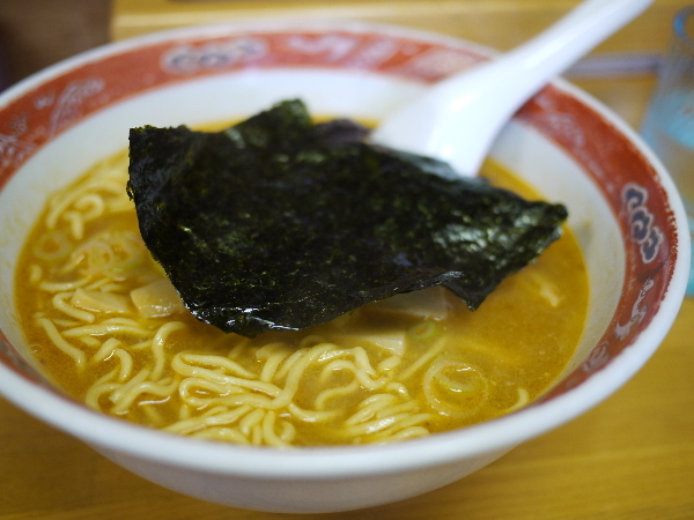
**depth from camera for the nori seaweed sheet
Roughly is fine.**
Roughly 28 cm from the viewpoint.

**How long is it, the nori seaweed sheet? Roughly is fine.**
Maybe 12 cm.

